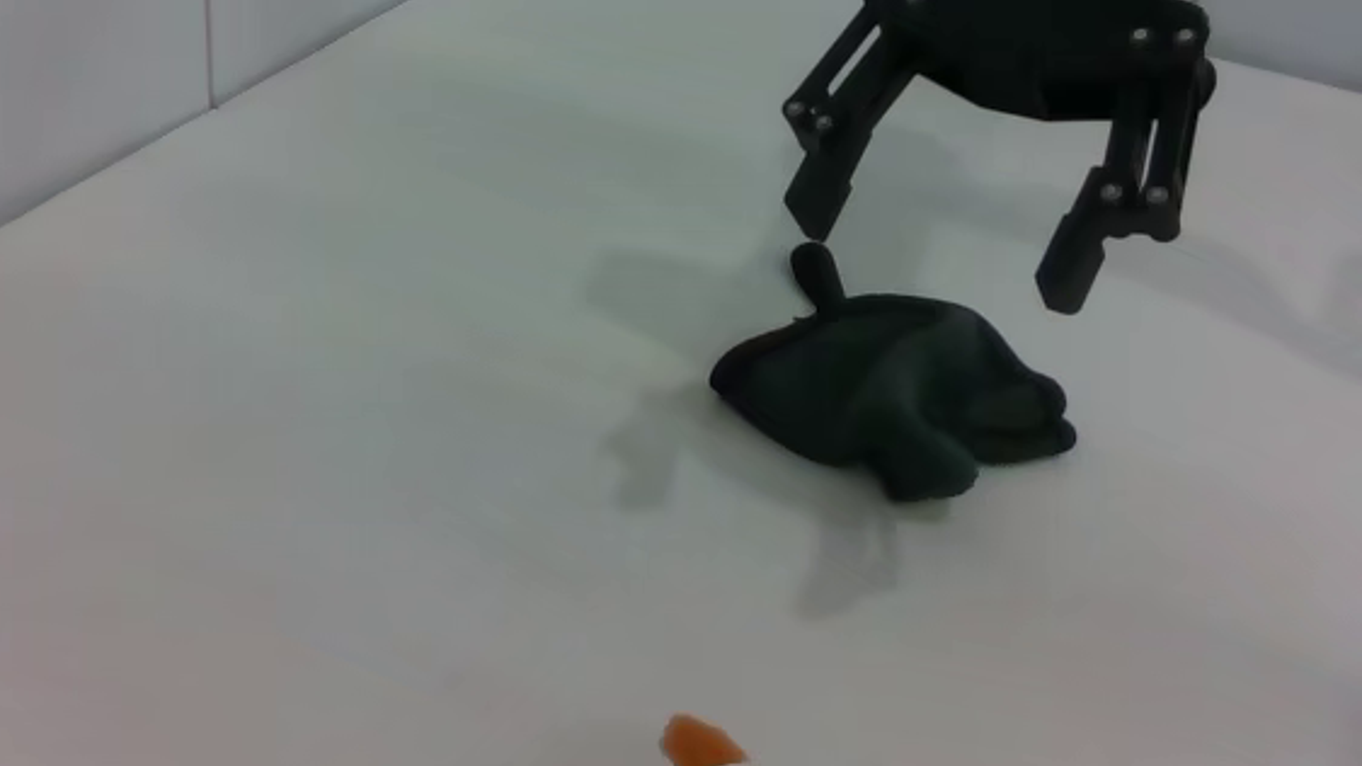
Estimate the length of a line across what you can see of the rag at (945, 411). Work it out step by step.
Actual span ≈ 10.1 cm
Endpoints: (774, 330), (1043, 457)
Span in pixels = √((1043 - 774)² + (457 - 330)²) = 297 px
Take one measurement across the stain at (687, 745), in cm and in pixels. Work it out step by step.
Actual span ≈ 1.8 cm
Endpoints: (664, 754), (726, 732)
Span in pixels = √((726 - 664)² + (754 - 732)²) = 66 px
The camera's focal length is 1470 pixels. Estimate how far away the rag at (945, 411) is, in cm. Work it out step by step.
Depth = focal length · actual span / span in pixels = 1470 · 10.1 / 297 = 50.0 cm
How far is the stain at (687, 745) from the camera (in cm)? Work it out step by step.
Depth = focal length · actual span / span in pixels = 1470 · 1.8 / 66 = 40.1 cm
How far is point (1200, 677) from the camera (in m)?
0.435
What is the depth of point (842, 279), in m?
0.603
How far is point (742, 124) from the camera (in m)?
0.718
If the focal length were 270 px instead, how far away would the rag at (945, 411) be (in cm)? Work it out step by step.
Depth = focal length · actual span / span in pixels = 270 · 10.1 / 297 = 9.2 cm
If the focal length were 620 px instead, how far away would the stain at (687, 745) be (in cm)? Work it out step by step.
Depth = focal length · actual span / span in pixels = 620 · 1.8 / 66 = 16.9 cm
